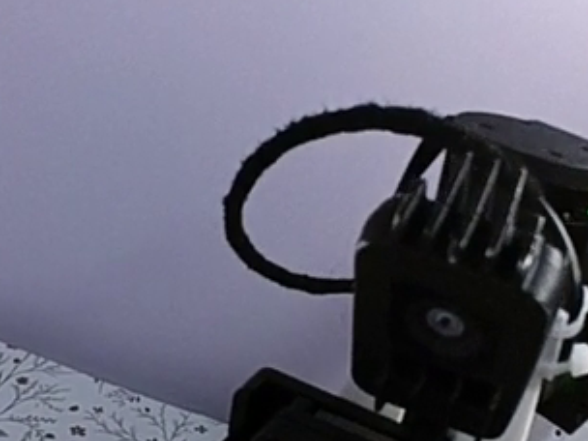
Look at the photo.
Comparing how far pixel (x=441, y=322) and pixel (x=115, y=273) are from the camera, the nearer is pixel (x=441, y=322).
Relative to the camera, pixel (x=47, y=358) sits at a depth of 0.810 m.
The camera's distance to pixel (x=383, y=163) is greater than its distance to pixel (x=447, y=358) by 0.555 m.
